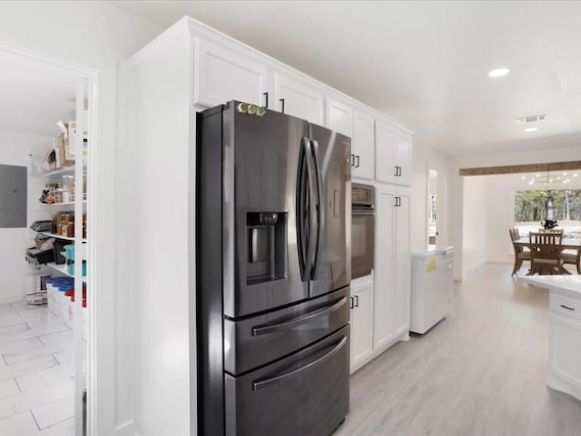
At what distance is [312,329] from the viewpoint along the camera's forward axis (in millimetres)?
1846

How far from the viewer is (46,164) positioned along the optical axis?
14.4ft

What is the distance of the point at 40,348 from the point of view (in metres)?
3.29

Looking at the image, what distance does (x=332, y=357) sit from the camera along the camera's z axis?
1.98m

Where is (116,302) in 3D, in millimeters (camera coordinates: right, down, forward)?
(-1022, 499, 1963)

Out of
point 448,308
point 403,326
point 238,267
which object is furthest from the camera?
point 448,308

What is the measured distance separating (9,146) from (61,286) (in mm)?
2300

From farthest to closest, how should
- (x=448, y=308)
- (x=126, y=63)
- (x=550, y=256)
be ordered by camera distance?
(x=550, y=256)
(x=448, y=308)
(x=126, y=63)

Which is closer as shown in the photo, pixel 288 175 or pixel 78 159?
pixel 288 175

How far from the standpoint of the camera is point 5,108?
3710 mm

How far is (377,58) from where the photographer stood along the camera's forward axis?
2607 mm

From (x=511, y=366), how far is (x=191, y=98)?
11.2 feet

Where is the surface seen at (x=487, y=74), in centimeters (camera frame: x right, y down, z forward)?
(170, -124, 287)

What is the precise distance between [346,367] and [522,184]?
30.3 feet

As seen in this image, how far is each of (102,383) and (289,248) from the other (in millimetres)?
1350

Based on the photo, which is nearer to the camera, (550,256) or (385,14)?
(385,14)

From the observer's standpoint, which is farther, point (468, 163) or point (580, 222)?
point (580, 222)

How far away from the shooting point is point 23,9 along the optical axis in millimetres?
1655

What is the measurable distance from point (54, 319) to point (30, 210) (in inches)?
70.9

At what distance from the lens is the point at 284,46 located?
2.41 meters

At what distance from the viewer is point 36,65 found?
260 centimetres

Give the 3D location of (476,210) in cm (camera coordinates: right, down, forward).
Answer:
(491, -19, 882)

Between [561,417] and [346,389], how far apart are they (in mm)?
1482
